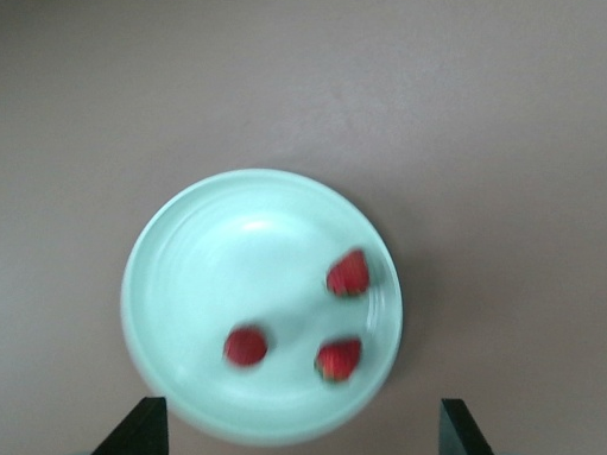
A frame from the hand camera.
Camera distance of the plate at [210, 265]? Round it. 35 centimeters
What's the camera depth reading for the point at [542, 70]? Round it. 31 centimeters
Please give distance of the plate at [210, 265] from the point at [523, 102]. Round it. 25 centimeters
Find the distance between the point at [541, 299] and the camera. Round it. 33 centimeters
